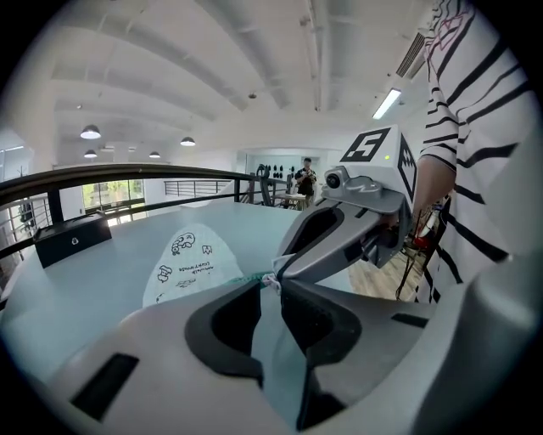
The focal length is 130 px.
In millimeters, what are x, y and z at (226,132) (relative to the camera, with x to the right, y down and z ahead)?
(-1693, -3203, 4249)

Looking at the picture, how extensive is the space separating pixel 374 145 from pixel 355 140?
3.9 cm

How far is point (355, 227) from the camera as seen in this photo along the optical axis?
0.10 meters

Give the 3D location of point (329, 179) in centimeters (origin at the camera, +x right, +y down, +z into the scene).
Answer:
(7.0, -4.4, 14.2)

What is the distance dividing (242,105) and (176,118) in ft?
8.14

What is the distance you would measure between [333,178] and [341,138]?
4.58 meters

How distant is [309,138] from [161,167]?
4.25 metres

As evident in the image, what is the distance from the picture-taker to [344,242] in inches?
3.79

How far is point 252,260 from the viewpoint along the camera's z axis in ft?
0.90

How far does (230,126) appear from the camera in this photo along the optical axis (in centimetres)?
412.4

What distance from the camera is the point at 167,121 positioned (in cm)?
332.7

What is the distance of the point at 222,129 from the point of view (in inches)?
166.07

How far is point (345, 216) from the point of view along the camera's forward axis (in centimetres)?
11.6

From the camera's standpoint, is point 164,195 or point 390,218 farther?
point 164,195

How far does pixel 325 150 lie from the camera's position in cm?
381.5

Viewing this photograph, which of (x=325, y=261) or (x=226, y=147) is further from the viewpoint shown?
(x=226, y=147)

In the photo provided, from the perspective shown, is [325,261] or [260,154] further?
[260,154]
